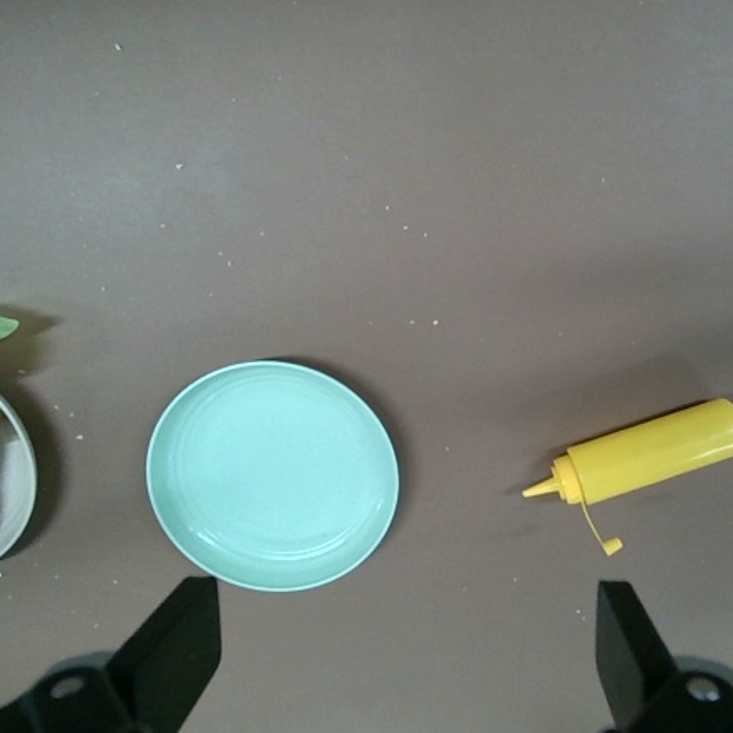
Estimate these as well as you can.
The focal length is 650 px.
Query: how far sideways is the mint-green plate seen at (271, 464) from the tool tip
Result: Left: 5.5 inches
Query: how far sideways is the yellow squeeze bottle from the tool tip
Result: Right: 5.1 inches
Query: Suppose you drive the end effector forward by 30 inches. Would you still come up short of the mint-green plate?
Result: No
Query: fingertips to the yellow squeeze bottle, forward component along the approach axis only?
Result: 13.1 inches
